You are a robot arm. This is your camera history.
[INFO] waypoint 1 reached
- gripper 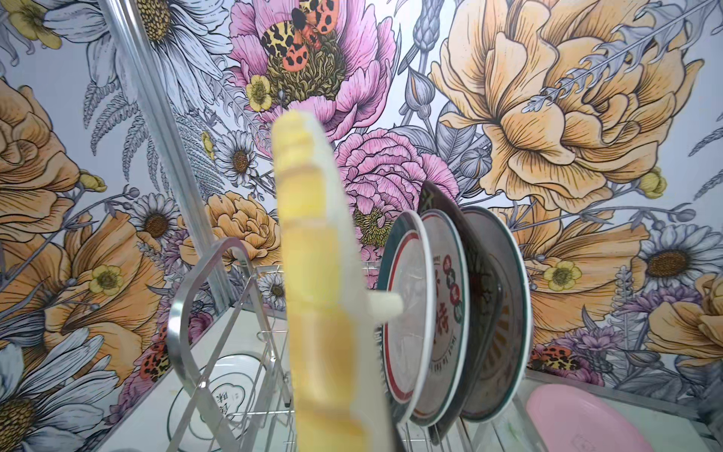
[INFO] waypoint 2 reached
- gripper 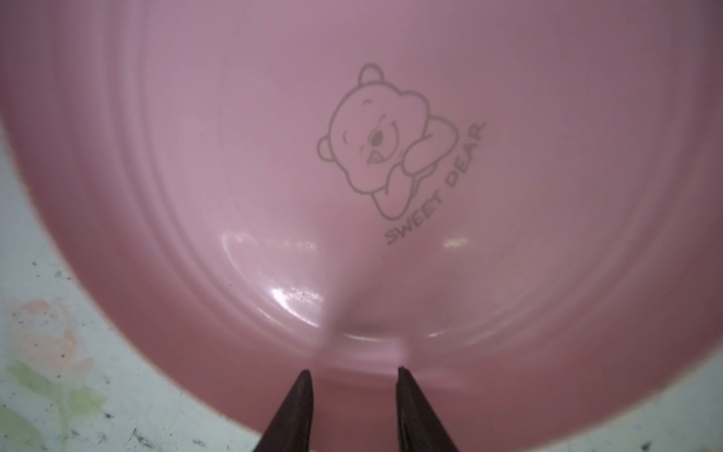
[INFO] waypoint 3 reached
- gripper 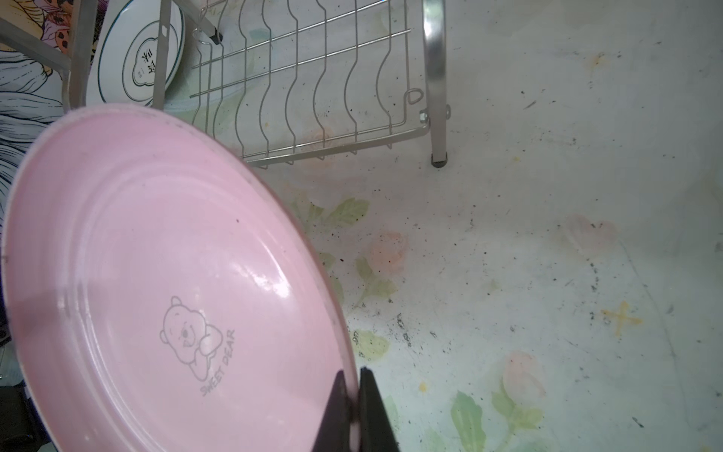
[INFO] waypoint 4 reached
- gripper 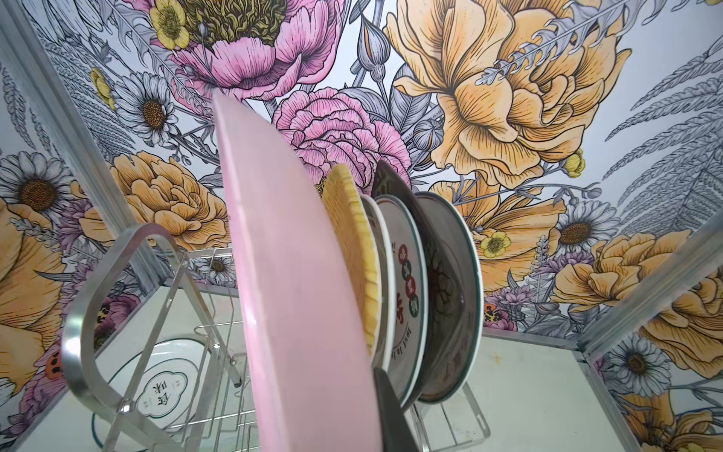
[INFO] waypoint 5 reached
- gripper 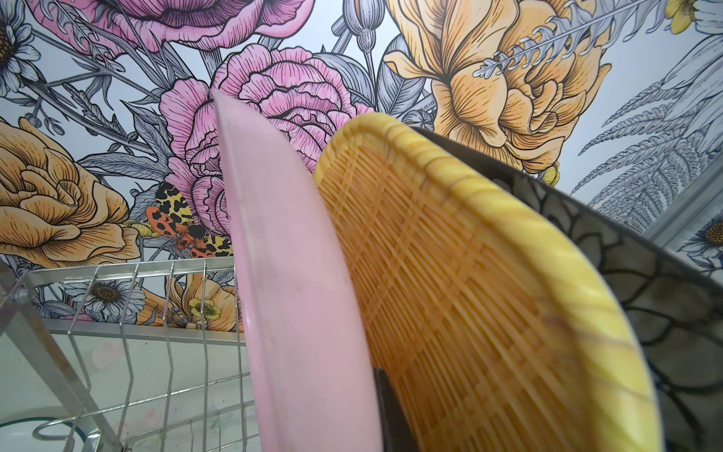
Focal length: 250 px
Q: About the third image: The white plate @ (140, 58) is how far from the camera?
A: 43 cm
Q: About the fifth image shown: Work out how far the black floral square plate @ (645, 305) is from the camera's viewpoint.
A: 9 cm
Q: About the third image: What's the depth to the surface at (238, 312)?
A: 12 cm
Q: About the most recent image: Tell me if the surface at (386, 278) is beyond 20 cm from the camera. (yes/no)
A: no
